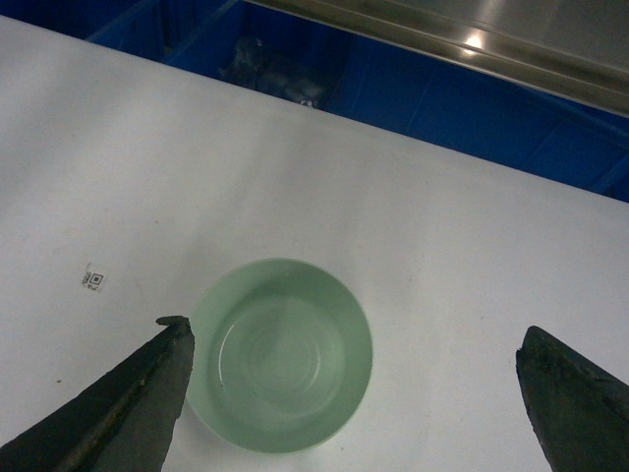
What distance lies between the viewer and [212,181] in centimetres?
34.2

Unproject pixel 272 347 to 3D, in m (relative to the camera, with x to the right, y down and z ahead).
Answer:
(-0.035, 0.074, 0.283)

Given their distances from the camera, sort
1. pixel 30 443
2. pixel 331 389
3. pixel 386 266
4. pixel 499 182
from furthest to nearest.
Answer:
pixel 499 182, pixel 386 266, pixel 331 389, pixel 30 443

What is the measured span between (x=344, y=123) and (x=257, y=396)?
265 millimetres

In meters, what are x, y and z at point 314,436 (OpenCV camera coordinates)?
(-0.004, 0.116, 0.240)

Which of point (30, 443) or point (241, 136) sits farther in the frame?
point (241, 136)

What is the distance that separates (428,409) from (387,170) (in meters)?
0.208

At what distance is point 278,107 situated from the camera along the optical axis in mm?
391

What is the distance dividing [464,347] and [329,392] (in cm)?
11.0

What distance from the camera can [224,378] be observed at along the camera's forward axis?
27.0cm

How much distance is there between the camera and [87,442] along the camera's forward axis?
0.062 metres

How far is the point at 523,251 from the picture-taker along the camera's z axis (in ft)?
1.146

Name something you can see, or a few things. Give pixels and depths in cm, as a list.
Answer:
- bench (119,167): 33.7 cm

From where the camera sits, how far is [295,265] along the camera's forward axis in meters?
0.273

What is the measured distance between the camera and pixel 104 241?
304mm

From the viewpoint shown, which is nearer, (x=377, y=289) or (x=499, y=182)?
(x=377, y=289)

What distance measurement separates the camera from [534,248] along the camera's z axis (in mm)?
353
